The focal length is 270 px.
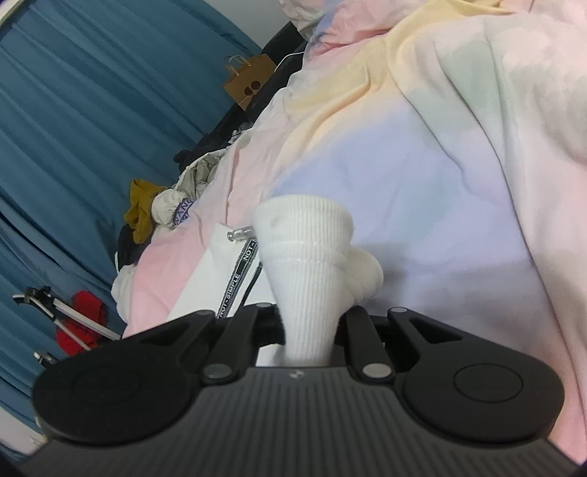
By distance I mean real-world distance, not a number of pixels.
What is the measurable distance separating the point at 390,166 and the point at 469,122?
0.07m

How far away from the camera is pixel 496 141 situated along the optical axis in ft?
0.46

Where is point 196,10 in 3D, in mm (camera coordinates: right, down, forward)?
(-655, -1398, 1234)

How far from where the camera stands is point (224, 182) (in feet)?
1.35

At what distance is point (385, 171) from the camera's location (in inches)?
8.16

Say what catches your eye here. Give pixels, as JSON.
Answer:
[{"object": "ribbed white cuff", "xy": [304, 257]}]

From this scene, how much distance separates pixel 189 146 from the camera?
1.41 metres

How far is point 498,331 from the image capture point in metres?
0.10

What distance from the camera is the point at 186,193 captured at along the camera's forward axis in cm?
95.2

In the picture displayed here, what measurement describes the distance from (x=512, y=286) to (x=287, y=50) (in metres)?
1.42

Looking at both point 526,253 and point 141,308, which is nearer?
point 526,253

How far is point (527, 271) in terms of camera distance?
3.89 inches

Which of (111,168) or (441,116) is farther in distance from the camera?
(111,168)

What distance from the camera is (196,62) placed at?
4.386 ft

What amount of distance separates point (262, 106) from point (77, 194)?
3.679 ft

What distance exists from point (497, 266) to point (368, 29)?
1.582 feet

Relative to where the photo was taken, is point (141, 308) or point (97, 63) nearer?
point (141, 308)

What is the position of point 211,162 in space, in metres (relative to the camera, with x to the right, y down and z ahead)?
(-0.340, -0.261, 1.011)
